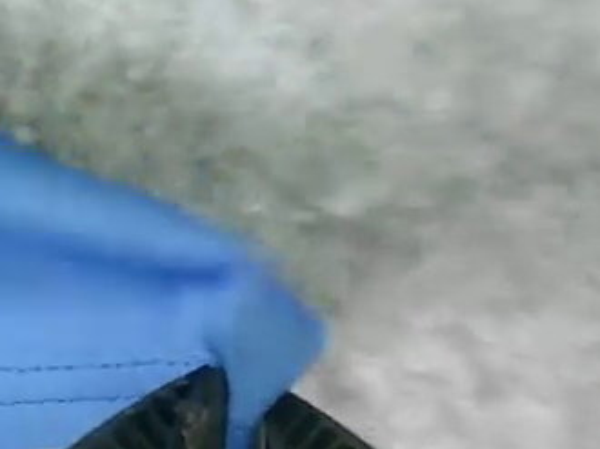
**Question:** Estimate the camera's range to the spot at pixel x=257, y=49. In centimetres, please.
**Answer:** 14.6

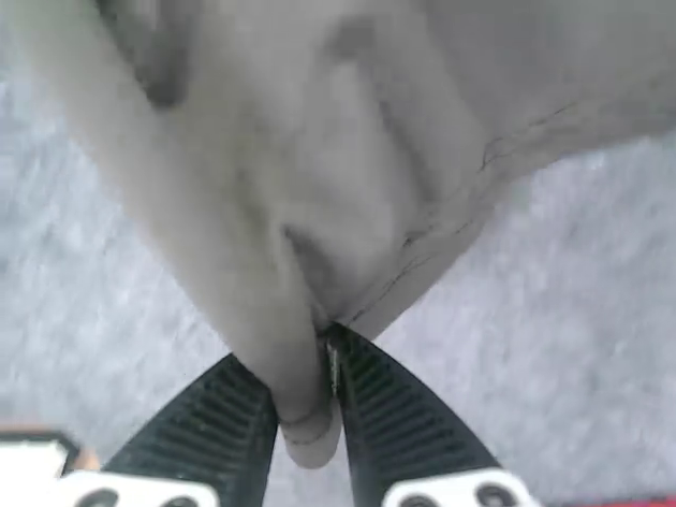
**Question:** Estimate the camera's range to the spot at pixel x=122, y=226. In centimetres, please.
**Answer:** 20.0

